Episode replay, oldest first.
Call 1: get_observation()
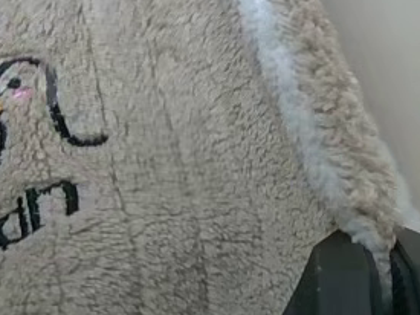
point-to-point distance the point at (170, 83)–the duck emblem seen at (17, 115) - 3.1 centimetres
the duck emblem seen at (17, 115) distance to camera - 12.9 centimetres
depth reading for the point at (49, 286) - 10.7 centimetres
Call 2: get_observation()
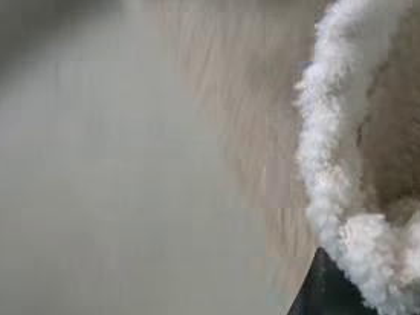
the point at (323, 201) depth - 7.3 centimetres
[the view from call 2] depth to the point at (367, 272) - 6.7 centimetres
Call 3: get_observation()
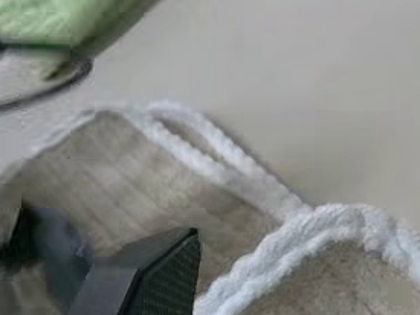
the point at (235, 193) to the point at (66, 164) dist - 10.6 centimetres
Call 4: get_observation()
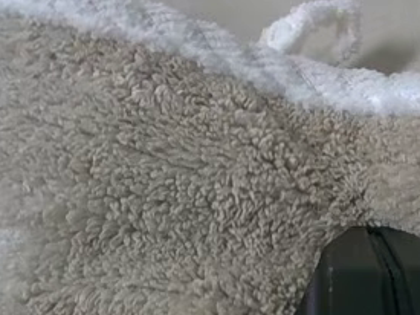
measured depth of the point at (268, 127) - 10.2 centimetres
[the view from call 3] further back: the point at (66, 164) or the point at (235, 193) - The point at (66, 164)
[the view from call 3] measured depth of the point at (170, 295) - 8.7 centimetres
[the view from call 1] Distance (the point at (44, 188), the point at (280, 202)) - 4.4 centimetres
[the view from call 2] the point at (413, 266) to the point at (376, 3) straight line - 3.6 centimetres
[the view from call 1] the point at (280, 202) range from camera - 10.7 centimetres
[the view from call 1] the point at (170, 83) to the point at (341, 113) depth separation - 3.3 centimetres
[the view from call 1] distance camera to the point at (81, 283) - 10.6 centimetres
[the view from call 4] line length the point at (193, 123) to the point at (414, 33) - 8.7 centimetres
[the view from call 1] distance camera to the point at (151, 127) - 12.1 centimetres
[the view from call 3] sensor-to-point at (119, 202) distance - 29.4 centimetres
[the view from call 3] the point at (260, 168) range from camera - 26.5 centimetres
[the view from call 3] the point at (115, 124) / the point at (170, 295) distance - 25.5 centimetres
